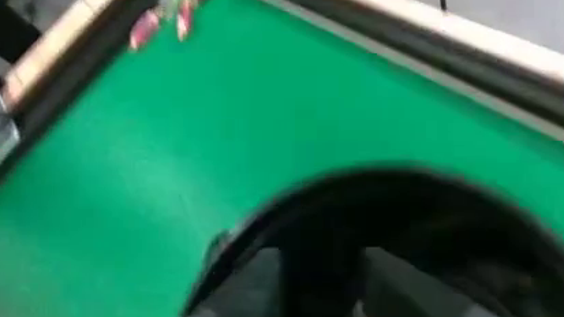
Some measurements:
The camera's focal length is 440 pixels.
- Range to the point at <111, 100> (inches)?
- That's 18.9 inches.
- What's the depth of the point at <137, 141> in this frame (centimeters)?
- The point at <137, 141> sits about 42.6 centimeters away.
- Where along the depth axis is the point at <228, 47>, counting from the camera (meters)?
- About 0.431 meters from the camera.
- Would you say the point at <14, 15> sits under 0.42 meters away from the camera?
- No.
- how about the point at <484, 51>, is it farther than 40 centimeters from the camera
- No.
